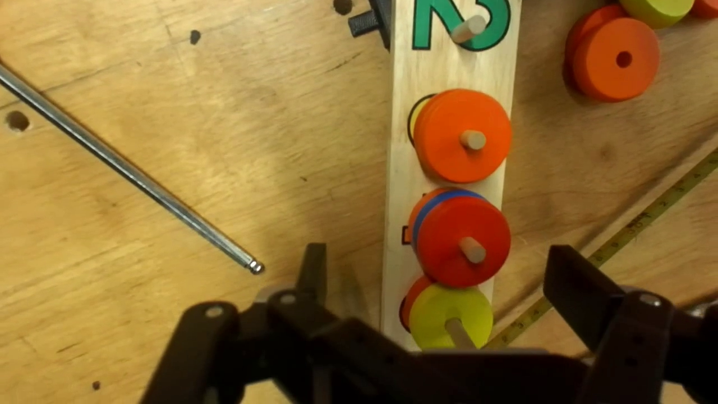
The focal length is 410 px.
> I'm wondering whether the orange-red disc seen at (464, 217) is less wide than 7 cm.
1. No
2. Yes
2.
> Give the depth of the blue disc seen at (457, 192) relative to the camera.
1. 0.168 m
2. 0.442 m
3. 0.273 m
1.
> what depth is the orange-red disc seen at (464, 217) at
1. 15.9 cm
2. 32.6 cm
1.
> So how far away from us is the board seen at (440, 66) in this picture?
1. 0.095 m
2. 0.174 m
2.
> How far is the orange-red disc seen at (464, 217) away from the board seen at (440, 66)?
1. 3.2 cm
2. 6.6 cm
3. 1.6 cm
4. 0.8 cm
2.
